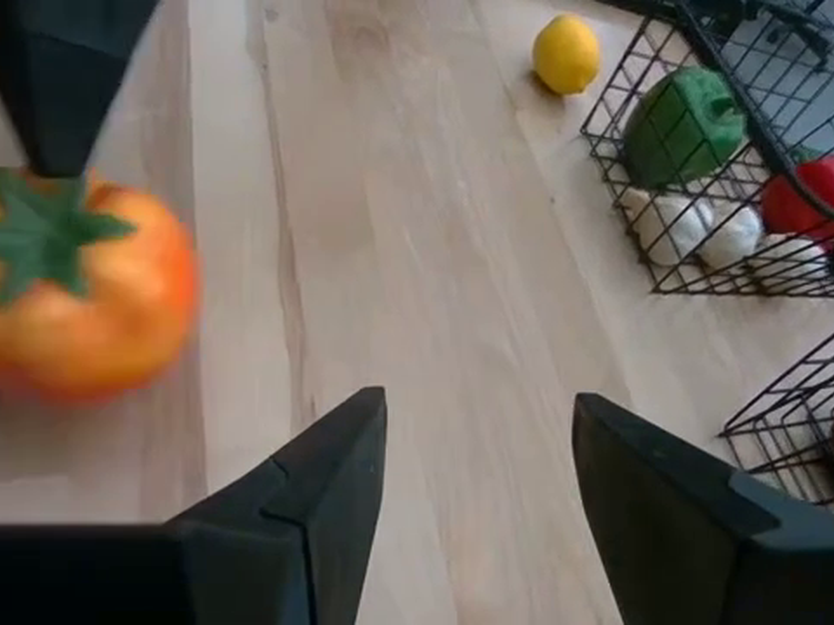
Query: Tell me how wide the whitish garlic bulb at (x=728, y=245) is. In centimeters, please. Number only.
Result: 3.3
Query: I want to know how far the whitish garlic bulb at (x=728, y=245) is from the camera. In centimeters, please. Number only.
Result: 39.2
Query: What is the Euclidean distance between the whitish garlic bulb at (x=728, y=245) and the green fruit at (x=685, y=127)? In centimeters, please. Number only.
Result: 9.1
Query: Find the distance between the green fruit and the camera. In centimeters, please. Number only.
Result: 40.5
